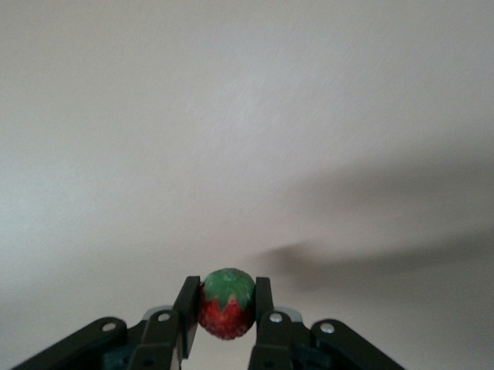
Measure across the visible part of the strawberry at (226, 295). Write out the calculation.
Physical size ~ 3.2 cm
Edge pixels: (226, 339), (227, 268)
Size in pixels = sqrt((227 - 226)**2 + (339 - 268)**2) = 71 px
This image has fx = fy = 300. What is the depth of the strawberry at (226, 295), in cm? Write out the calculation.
Depth = focal length * physical size / size in pixels = 300 * 3.2 / 71 = 13.5 cm
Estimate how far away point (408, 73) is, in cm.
17.4
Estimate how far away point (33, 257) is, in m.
0.29
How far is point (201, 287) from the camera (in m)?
0.15
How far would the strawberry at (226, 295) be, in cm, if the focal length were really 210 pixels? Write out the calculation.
Depth = focal length * physical size / size in pixels = 210 * 3.2 / 71 = 9.5 cm
